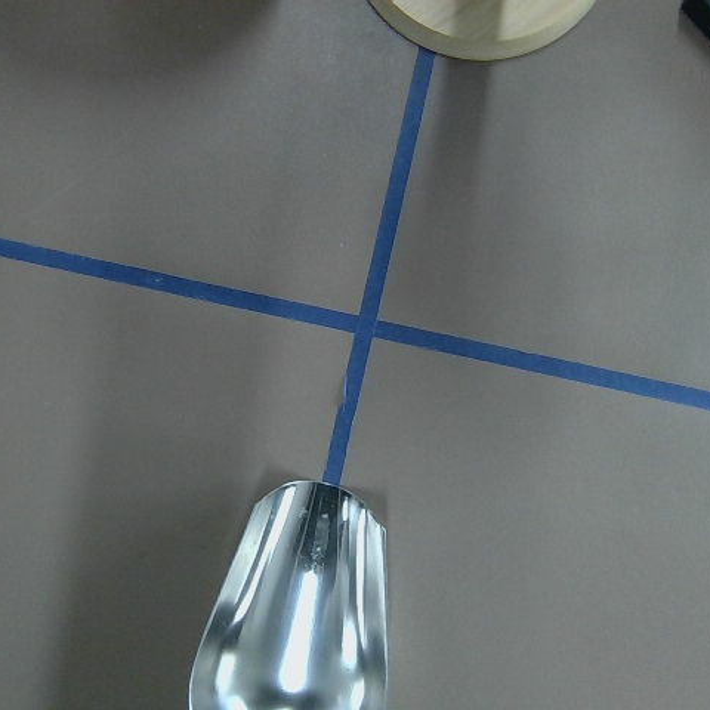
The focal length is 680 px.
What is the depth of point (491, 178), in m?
0.38
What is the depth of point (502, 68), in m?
0.38
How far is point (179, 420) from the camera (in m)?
0.38
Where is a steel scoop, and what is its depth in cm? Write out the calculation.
Position in the image: (295, 632)
Edge pixels: (219, 596), (385, 596)
Span in pixels = 385 - 219 = 166 px
Real span ≈ 8.6 cm
Distance from the camera = focal length × real span / span in pixels = 680 × 8.6 / 166 = 35.2 cm
